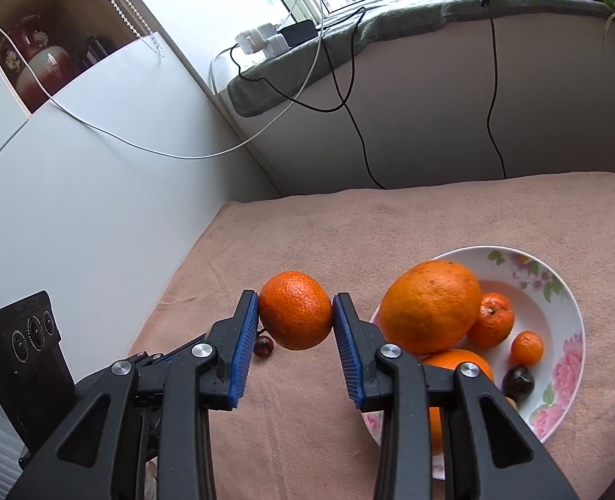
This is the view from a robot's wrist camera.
what is distance of the big orange @ (429,305) to the camera
A rough figure will do.
141 mm.
I wonder if the surface at (243,399) is further away from the camera than the small tangerine @ (490,320). (Y/N)
Y.
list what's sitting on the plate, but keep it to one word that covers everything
Fruit
The surface at (489,319) to the surface at (210,426), how far? A rough figure will do.
277 mm.
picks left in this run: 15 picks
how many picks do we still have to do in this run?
There are 15 picks left in this run.
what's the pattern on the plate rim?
pink flowers with green leaves
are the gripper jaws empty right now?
No, there's a round orange item held between them.
